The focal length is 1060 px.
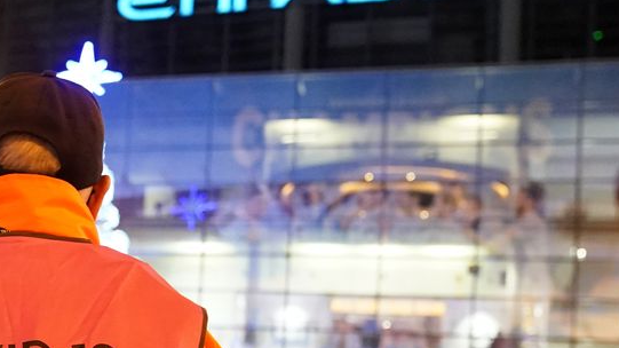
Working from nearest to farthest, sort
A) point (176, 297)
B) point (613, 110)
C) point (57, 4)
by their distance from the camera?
point (176, 297) < point (613, 110) < point (57, 4)

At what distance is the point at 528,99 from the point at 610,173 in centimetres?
262

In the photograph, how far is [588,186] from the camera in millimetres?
24773

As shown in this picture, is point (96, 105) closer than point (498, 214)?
Yes

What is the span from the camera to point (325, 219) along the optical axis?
2613cm

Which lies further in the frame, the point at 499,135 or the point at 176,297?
the point at 499,135

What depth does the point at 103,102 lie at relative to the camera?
2893 centimetres

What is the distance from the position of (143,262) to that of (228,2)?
26314mm

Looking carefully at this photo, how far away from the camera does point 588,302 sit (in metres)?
24.1

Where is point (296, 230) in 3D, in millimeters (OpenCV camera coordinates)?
(-311, 1402, 26354)

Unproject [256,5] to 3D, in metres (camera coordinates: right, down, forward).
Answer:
(-1.35, -4.33, 27.32)

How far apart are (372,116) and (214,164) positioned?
14.0 feet

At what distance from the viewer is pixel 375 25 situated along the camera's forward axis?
26471 mm

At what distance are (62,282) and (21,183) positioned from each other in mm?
124

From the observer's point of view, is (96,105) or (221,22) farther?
(221,22)

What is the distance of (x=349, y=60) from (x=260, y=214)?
14.8 ft

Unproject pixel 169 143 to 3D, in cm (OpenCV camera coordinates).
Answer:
(-369, -80, 2818)

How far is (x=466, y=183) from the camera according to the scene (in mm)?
25538

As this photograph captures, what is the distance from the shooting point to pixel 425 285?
25.2m

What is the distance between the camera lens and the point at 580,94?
982 inches

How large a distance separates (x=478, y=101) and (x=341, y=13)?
13.9 ft

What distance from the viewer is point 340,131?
26.7 meters

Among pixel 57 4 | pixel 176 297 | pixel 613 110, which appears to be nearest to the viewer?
pixel 176 297
